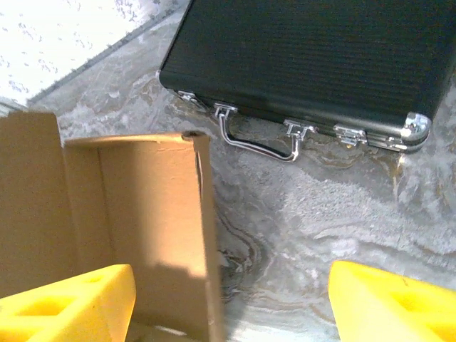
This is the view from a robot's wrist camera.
Prompt: How much must you move, and which ways, to put your fingers on the black case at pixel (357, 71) (cm)?
Response: 10.2 cm to the right, 5.0 cm up and 16.4 cm forward

Prompt: How far past the fingertips, in the pointing direction, is the handle at pixel (296, 131) (cm)?
Response: about 19.2 cm

Prompt: Is the fingertip distance to the box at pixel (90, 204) shorter than 44 cm? (Y/N)
Response: Y

